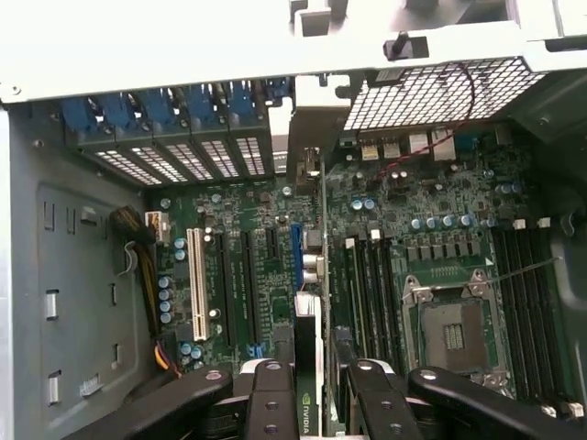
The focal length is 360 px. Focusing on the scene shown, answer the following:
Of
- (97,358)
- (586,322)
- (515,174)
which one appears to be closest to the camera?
(97,358)

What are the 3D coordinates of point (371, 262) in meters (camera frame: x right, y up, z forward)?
(0.063, -0.030, 0.288)

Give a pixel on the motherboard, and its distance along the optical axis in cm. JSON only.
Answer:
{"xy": [238, 266], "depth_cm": 28.9}

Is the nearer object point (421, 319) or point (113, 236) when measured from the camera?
point (113, 236)

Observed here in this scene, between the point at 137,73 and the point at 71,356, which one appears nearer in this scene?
the point at 137,73

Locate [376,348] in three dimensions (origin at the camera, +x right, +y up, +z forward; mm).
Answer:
(65, -97, 281)

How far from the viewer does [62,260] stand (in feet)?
0.59

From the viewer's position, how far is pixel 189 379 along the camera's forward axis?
0.10m

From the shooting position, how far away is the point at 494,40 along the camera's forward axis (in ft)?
0.51

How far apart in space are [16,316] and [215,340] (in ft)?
0.51

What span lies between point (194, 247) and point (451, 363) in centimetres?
22.0

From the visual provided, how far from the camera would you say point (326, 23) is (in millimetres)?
299

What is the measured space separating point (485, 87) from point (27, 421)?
0.28 m

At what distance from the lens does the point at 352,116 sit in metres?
0.24

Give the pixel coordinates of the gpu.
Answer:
(310,403)

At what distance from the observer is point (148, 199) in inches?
11.56

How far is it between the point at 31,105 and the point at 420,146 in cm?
24.5

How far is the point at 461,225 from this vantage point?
0.29 metres

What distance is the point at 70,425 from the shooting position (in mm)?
174
